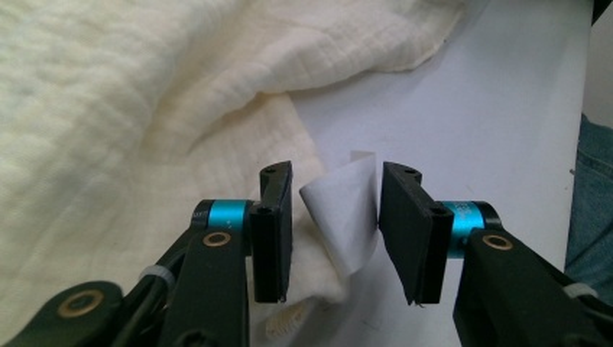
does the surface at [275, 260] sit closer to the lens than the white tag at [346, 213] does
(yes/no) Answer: yes
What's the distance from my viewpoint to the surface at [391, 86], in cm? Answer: approx. 16.9 cm
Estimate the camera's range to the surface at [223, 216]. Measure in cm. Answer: approx. 7.8 cm
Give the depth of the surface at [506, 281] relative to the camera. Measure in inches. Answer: approx. 2.2 in
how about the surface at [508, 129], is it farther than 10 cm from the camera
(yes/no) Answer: yes
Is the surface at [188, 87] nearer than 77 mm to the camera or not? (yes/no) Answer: no
